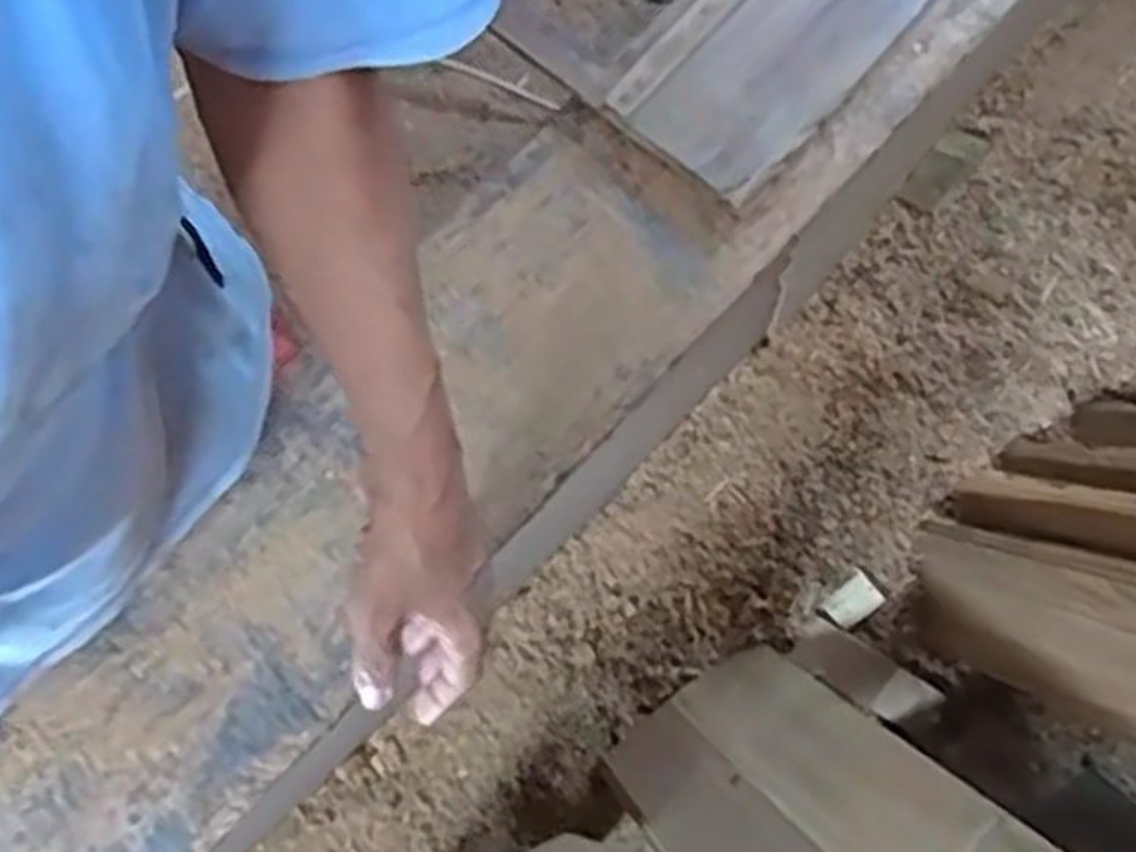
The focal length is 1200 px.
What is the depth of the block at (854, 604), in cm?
110.1
